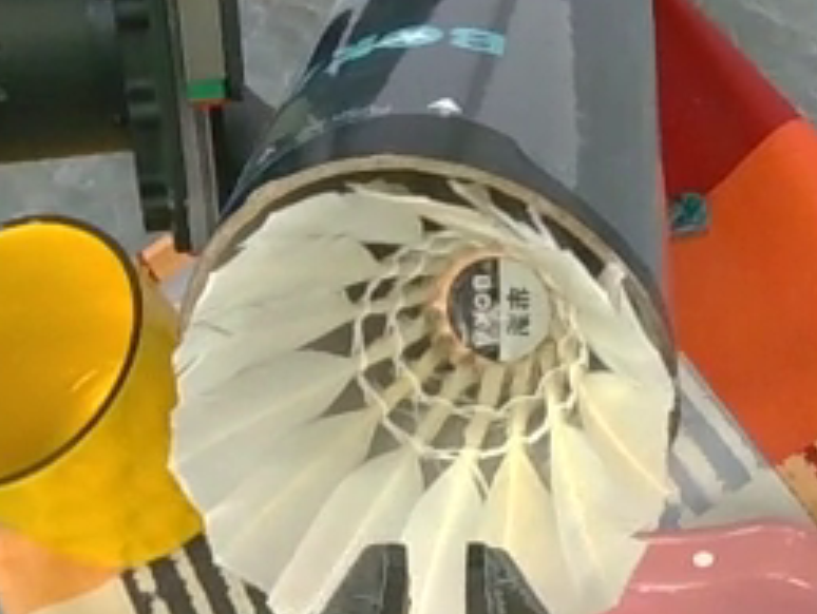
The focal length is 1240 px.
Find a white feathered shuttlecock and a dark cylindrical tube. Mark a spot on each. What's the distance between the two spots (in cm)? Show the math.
White feathered shuttlecock: at (406, 368), depth ≈ 18.6 cm
Dark cylindrical tube: at (482, 45), depth ≈ 18.4 cm
Offset in the image plane ≈ 4.9 cm
Depth offset = 18.6 - 18.4 = 0.2 cm
Distance = sqrt(offset in the image plane^2 + depth offset^2) = sqrt(4.9^2 + 0.2^2) = 4.9 cm
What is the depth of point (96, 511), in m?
0.36
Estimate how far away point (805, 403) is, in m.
0.37
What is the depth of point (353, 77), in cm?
17.9
